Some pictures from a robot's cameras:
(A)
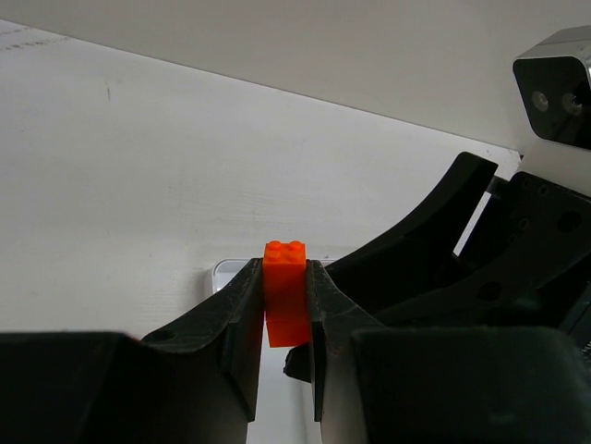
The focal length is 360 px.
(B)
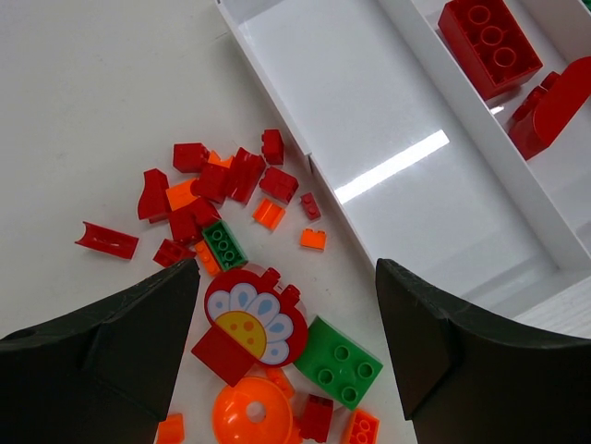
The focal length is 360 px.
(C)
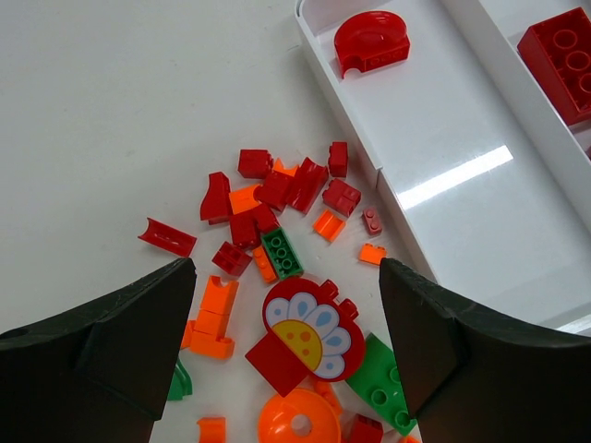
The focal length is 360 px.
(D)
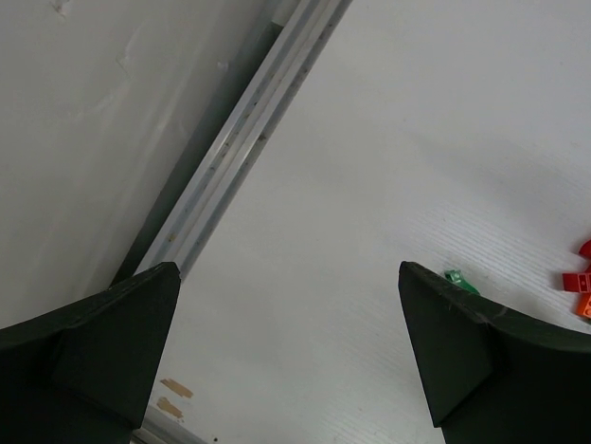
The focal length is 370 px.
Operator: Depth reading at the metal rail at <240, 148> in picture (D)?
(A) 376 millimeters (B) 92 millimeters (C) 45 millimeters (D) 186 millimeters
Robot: A
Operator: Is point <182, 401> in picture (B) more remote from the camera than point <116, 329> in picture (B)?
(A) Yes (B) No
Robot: A
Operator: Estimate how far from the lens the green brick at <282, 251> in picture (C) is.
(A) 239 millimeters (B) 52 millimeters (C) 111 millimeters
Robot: A
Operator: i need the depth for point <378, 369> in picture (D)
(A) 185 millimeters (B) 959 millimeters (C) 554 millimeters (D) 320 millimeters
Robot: D
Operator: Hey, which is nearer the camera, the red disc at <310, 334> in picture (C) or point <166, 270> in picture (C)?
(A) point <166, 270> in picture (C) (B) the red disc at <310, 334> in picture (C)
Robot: A
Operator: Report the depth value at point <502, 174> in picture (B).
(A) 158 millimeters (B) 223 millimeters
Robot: B
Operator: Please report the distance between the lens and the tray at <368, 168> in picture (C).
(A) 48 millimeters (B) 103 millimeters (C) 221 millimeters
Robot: C
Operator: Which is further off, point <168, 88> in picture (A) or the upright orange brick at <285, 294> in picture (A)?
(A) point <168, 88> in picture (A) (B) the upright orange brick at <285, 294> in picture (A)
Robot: A
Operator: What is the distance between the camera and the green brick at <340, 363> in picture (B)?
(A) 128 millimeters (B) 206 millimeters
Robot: B
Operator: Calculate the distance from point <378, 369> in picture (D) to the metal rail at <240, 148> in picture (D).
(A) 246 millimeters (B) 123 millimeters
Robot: A
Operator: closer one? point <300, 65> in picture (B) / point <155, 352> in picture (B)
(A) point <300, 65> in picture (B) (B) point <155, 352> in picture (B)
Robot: B
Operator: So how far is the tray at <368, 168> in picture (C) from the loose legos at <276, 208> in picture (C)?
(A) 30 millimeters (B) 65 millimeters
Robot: B
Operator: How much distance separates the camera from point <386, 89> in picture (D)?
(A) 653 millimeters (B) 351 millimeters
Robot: B
